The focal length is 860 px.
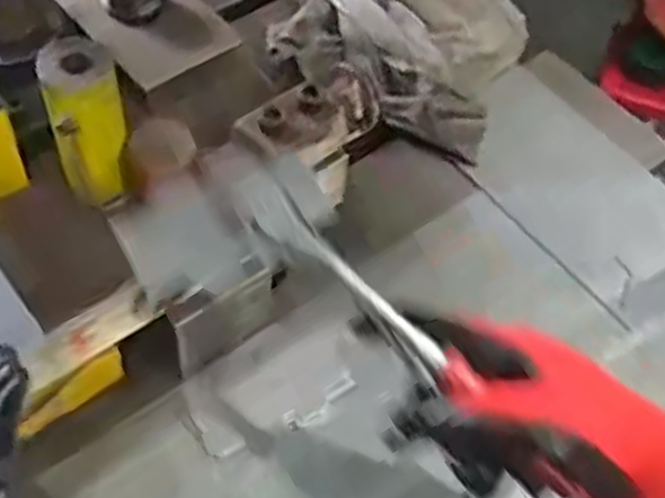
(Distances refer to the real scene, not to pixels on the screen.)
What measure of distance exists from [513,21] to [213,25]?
1.133ft

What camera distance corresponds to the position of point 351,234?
676 mm

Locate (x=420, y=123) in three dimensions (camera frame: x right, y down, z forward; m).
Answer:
(0.075, -0.107, 0.726)

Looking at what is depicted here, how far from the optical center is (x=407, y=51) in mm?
734

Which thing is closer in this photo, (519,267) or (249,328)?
(249,328)

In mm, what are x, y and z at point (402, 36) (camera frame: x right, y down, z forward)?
(60, -182, 733)

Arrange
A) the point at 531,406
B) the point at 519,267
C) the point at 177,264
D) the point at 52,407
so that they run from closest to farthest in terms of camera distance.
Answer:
the point at 531,406
the point at 177,264
the point at 52,407
the point at 519,267

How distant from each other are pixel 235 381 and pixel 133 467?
85 millimetres

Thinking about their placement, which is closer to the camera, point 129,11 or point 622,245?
point 129,11

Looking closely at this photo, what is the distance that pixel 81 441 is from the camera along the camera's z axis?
1.849 feet

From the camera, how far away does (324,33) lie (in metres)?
0.792

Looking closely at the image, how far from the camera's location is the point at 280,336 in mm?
594

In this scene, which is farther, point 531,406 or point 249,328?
point 249,328

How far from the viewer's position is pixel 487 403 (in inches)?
15.82

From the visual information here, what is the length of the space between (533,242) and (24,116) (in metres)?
0.395

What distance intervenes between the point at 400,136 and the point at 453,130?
46 millimetres

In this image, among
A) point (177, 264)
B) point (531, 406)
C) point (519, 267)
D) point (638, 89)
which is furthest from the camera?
point (638, 89)

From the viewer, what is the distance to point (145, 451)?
567mm

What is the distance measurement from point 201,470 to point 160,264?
0.192m

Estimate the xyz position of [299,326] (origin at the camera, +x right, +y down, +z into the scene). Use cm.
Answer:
(-2.3, 5.3, 59.5)

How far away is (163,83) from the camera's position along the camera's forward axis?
0.551m

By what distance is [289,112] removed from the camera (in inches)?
20.42

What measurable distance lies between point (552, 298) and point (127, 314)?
1.089 ft
